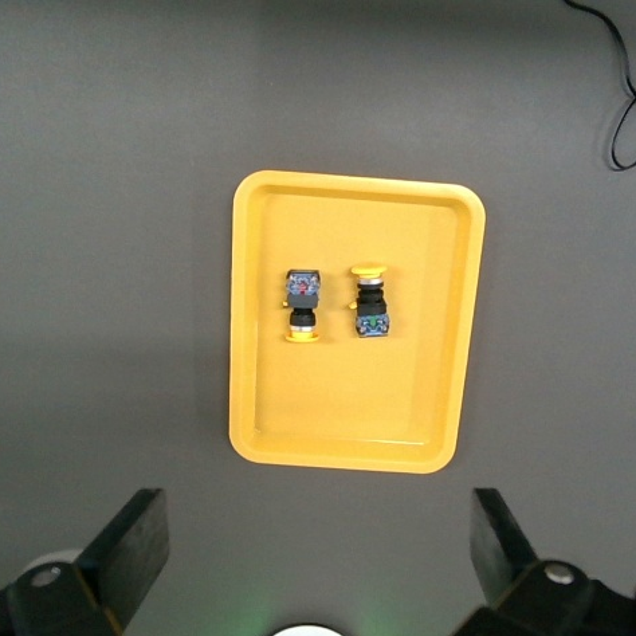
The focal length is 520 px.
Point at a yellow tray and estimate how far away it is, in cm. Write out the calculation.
Pixel: (349, 401)
Opposite edges: (341, 467), (361, 178)
Size in pixels = sqrt((361 - 341)^2 + (467 - 178)^2) = 290 px
Actual size: about 33.4 cm
Depth = focal length * actual size / size in pixels = 520 * 33.4 / 290 = 59.9 cm
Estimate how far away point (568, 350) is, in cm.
61.1
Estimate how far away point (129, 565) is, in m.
0.126
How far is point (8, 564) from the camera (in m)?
0.681
